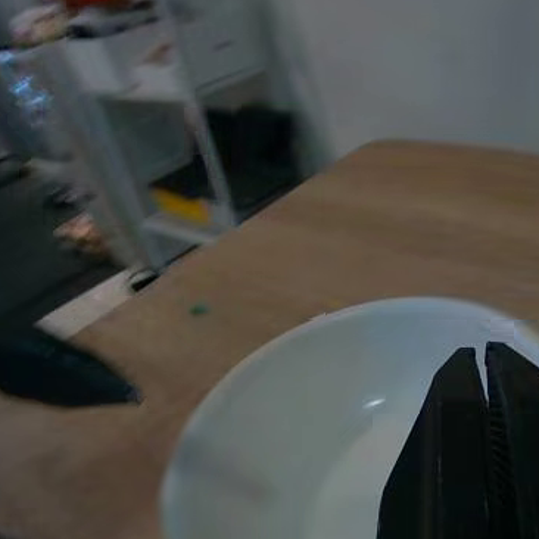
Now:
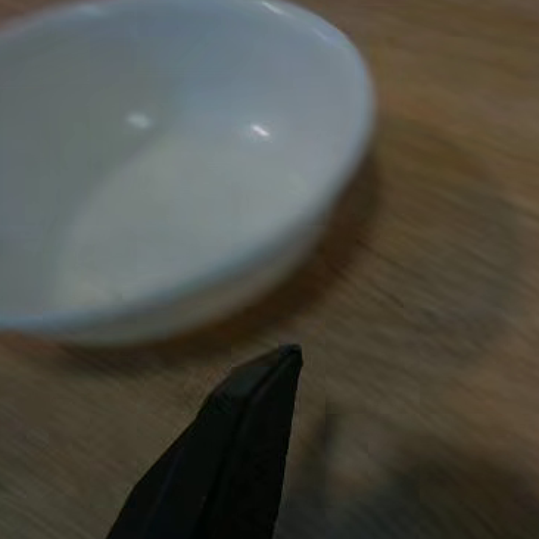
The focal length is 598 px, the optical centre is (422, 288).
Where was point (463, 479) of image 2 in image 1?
out of view
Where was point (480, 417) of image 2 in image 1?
out of view
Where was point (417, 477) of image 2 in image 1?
out of view
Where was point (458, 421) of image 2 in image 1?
out of view
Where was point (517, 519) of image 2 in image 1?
out of view
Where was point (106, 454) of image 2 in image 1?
out of view
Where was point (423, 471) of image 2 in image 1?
out of view
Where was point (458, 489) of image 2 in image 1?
out of view
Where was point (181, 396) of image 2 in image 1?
out of view
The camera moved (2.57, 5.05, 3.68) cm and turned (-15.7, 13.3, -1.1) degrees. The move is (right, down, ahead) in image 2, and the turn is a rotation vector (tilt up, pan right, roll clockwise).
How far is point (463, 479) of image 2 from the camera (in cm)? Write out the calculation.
Match in image 1: out of view, so can't triangulate
Estimated depth ≈ 14.4 cm
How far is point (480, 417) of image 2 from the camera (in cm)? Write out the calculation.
Match in image 1: out of view, so can't triangulate
Estimated depth ≈ 15.4 cm
